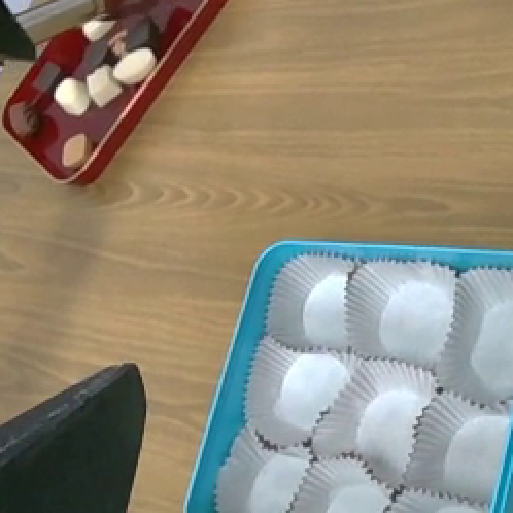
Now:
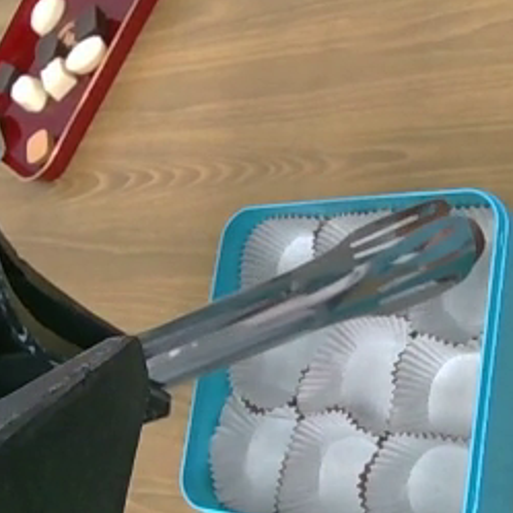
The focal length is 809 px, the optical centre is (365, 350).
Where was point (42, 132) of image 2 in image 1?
[80, 137]
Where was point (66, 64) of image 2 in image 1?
[114, 73]
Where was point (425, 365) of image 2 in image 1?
[447, 422]
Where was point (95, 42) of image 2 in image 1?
[146, 54]
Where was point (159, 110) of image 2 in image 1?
[202, 129]
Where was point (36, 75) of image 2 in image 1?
[81, 79]
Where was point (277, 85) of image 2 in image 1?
[324, 120]
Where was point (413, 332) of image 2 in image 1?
[439, 388]
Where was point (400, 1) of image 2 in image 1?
[459, 53]
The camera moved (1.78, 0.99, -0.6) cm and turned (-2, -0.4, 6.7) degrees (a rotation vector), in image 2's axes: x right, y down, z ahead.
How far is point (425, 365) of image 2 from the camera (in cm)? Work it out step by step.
In image 1: (447, 422)
Lens distortion: small
Corrected for the turn = (447, 422) rotated by (2, 0.4, -6.7) degrees = (459, 383)
Disparity in x = 459 − 425 = 34 px
Pixels from centre = 459 − 365 = 94 px
Depth = (focal length × move right − pixels from centre × move ahead) / disparity = (809 × 1.78 − 94 × (-0.6)) / 34 = (1440.02 − (-56.4)) / 34 = 1496.42 / 34 = 44.0 cm
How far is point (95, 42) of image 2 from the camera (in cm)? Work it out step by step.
In image 1: (146, 54)
Lens distortion: small
Corrected for the turn = (146, 54) rotated by (2, 0.4, -6.7) degrees = (114, 50)
Disparity in x = 114 − 95 = 19 px
Pixels from centre = 114 − 365 = -251 px
Depth = (focal length × move right − pixels from centre × move ahead) / disparity = (809 × 1.78 − (-251) × (-0.6)) / 19 = (1440.02 − 150.6) / 19 = 1289.42 / 19 = 67.9 cm
